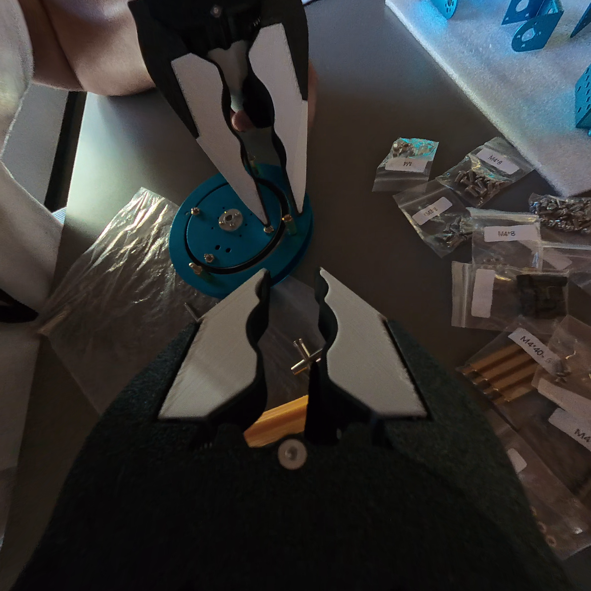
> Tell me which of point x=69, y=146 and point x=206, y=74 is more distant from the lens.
Point x=69, y=146 is the more distant one.
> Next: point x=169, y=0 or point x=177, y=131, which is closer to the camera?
Looks like point x=169, y=0.
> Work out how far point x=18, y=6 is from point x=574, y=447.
The distance is about 563 millimetres.
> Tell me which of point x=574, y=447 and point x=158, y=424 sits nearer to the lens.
Closer: point x=158, y=424
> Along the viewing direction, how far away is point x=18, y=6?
245 millimetres from the camera.
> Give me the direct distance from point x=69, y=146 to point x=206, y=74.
~2556 millimetres
